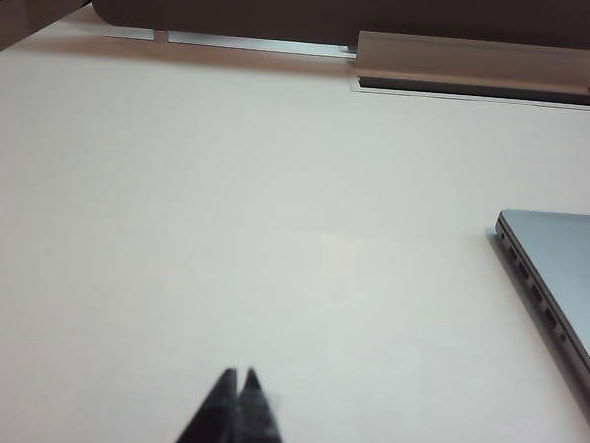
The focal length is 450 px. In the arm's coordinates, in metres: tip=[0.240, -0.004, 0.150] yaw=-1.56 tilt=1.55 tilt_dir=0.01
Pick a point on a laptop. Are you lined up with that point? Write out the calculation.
Laptop: pixel (550, 247)
Going straight down, the gripper lands: below the image
Error right in the image ~ 0.209 m
Error up in the image ~ 0.211 m
Image right, in the arm's axes = (cos(yaw), sin(yaw)) = (cos(-1.56), sin(-1.56)) = (0.011, -1.000)
Image up, in the arm's axes = (-sin(yaw), cos(yaw)) = (1.000, 0.011)
Move = error right * image right + error up * image up = 0.209 * (0.011, -1.000) + 0.211 * (1.000, 0.011) = (0.213, -0.207) m
Goal = tip + move = (0.240, -0.004) + (0.213, -0.207) = (0.453, -0.211) m
Distance to move = sqrt(0.213**2 + (-0.207)**2) = 0.297 m
Lined up (within 0.02 m)? 0.297 >= 0.02, so no
